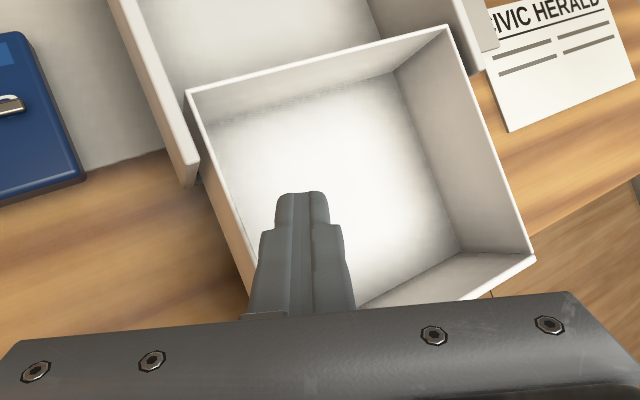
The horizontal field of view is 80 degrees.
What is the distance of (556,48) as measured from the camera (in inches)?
15.81

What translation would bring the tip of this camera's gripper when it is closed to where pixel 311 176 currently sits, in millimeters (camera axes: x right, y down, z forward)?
(1, -23, 117)

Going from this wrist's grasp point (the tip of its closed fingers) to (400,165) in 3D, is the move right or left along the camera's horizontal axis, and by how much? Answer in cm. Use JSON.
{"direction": "right", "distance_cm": 7.1}

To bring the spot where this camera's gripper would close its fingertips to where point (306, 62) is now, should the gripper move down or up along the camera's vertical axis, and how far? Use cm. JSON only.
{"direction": "up", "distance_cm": 8.1}

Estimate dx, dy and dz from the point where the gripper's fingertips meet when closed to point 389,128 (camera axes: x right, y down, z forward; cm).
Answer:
(6.2, -6.3, 14.4)

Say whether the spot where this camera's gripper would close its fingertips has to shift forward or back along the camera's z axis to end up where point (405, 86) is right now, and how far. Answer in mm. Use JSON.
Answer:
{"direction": "forward", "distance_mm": 142}

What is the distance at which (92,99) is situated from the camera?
0.244 metres

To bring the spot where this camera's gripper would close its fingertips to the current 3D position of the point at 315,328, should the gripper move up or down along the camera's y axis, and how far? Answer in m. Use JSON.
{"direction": "down", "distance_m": 0.019}

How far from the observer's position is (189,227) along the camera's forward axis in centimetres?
26.3

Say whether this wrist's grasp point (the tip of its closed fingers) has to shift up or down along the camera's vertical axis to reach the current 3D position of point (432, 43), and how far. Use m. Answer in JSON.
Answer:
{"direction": "up", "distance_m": 0.113}

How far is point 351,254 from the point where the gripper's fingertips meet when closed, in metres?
0.130

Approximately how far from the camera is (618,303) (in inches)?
58.02

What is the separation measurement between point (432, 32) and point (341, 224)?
0.143 m

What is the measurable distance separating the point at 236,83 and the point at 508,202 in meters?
0.188

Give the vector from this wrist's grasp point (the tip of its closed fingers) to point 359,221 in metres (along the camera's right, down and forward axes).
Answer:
(0.037, 0.011, 0.126)

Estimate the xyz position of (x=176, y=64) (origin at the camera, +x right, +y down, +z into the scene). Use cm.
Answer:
(-9.8, -9.3, 26.4)

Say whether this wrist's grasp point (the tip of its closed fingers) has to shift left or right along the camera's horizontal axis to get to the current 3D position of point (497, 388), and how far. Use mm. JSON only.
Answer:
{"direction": "right", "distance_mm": 35}

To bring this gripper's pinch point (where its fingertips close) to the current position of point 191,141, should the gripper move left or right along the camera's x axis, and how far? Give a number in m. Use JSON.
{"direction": "left", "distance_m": 0.054}

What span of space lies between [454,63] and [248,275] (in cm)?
18.9

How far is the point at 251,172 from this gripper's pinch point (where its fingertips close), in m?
0.112
